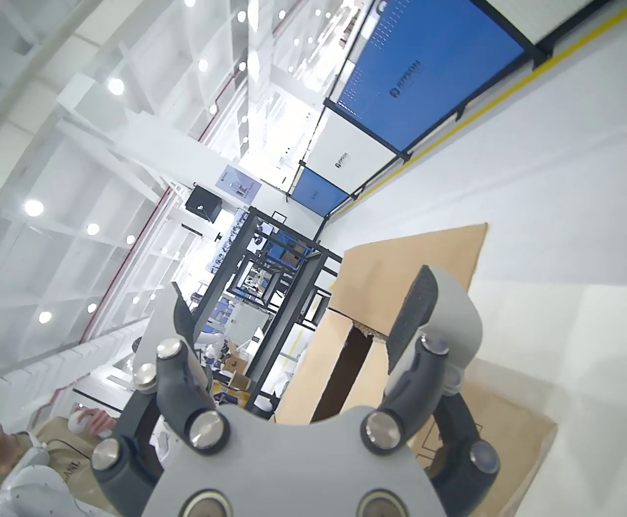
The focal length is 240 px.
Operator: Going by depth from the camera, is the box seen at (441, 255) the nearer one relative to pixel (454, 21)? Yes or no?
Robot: yes
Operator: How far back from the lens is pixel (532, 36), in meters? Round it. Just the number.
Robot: 1.32
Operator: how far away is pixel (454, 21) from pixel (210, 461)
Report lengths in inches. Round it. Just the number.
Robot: 96
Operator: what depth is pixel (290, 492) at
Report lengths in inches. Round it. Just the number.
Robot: 2
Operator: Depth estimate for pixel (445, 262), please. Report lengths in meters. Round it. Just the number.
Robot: 0.21
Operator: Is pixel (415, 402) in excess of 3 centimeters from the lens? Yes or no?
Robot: yes
